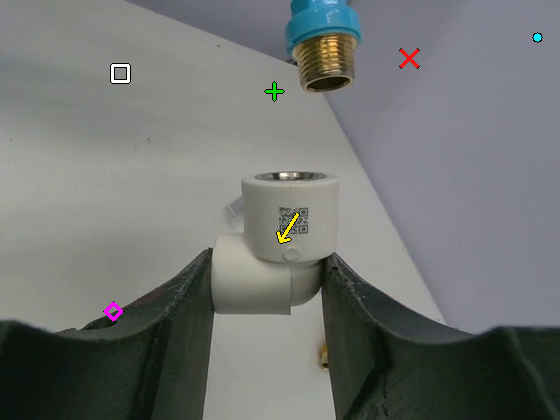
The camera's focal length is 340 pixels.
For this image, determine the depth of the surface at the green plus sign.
700 mm, roughly.
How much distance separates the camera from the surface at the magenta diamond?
It's roughly 307 mm from the lens.
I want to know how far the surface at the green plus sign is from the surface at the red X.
281 mm
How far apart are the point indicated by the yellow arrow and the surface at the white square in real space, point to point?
It's about 451 mm.
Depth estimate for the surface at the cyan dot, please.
It's 537 mm away.
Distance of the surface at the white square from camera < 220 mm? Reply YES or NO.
NO
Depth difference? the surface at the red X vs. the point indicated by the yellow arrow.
Depth difference is 569 mm.
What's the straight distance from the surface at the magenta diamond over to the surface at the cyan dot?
Estimated: 706 mm.
